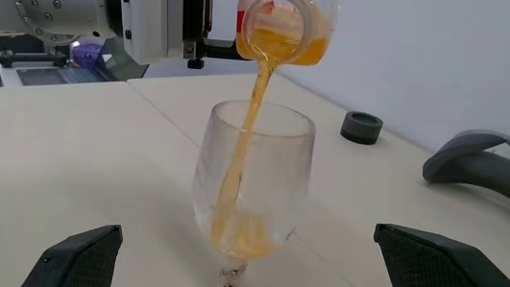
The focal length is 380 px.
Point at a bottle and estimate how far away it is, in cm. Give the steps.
Pixel: (285, 16)
Opposite edges: (237, 19), (335, 25)
Span in the image = √((335 − 237)² + (25 − 19)²) = 98 px
Actual span ≈ 5.9 cm
Depth = focal length × actual span / span in the image = 380 × 5.9 / 98 = 22.9 cm
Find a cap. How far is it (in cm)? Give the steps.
Pixel: (362, 127)
Opposite edges: (343, 122), (378, 133)
Span in the image = √((378 − 343)² + (133 − 122)²) = 37 px
Actual span ≈ 6.1 cm
Depth = focal length × actual span / span in the image = 380 × 6.1 / 37 = 62.6 cm
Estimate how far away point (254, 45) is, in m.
0.22
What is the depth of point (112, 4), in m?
0.27
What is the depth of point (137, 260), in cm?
33.6
